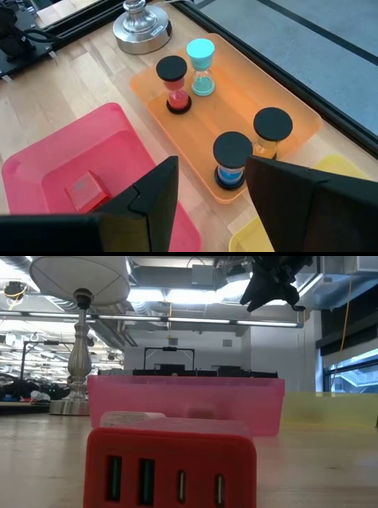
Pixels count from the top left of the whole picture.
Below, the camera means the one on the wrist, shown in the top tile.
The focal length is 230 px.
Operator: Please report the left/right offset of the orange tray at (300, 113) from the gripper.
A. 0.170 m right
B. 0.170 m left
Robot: A.
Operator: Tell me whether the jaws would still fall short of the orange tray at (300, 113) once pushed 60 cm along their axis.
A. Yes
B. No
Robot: B.
